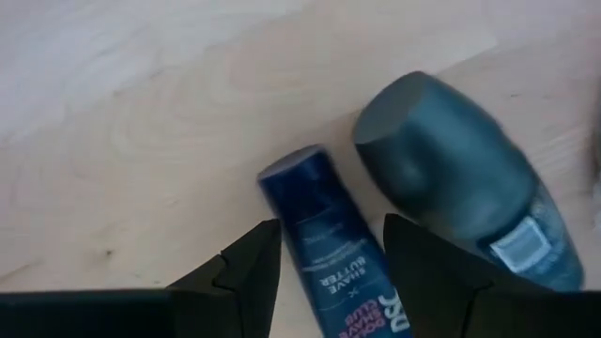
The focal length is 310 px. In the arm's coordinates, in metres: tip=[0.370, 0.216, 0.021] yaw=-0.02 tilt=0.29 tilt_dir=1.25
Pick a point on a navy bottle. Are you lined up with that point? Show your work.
Navy bottle: at (324, 238)
Going straight down, the gripper lands at: (330, 224)
Gap right in the picture ≈ -0.003 m
Gap up in the picture ≈ -0.005 m
Picture right, in the arm's axes = (cos(yaw), sin(yaw)) = (cos(-0.02), sin(-0.02)) = (1.000, -0.020)
Picture up, in the arm's axes = (-sin(yaw), cos(yaw)) = (0.020, 1.000)
Move = gap right · picture right + gap up · picture up = -0.003 · (1.000, -0.020) + (-0.005) · (0.020, 1.000) = (-0.003, -0.005) m
Goal = tip + move = (0.370, 0.216) + (-0.003, -0.005) = (0.367, 0.211) m
Distance to move = √((-0.003)² + (-0.005)²) = 0.006 m
Lined up (within 0.02 m)? 0.006 < 0.02, so yes
